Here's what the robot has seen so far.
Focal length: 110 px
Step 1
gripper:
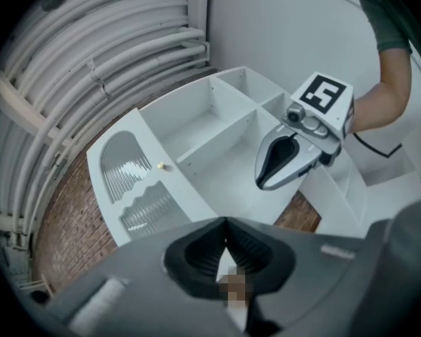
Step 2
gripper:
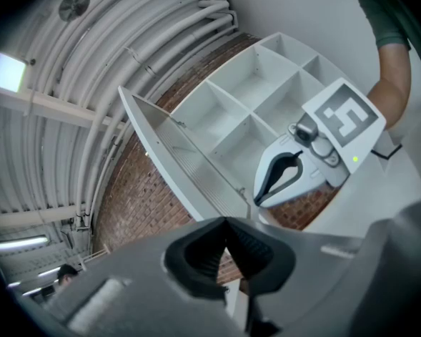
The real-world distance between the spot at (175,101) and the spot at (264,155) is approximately 105.3 centimeters.
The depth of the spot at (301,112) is 53.4 centimeters.
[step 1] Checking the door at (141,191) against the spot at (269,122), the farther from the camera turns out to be the spot at (269,122).
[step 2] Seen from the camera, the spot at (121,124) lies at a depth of 90.8 centimeters.
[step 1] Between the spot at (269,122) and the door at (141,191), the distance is 52.8 centimeters.
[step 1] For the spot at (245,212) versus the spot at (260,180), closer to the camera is the spot at (260,180).
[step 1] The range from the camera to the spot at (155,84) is 89.7 centimeters.
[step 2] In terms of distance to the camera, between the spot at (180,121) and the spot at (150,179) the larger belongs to the spot at (150,179).
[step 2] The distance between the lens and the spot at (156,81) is 79.4 centimeters.
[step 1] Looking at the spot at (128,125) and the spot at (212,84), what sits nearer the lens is the spot at (128,125).
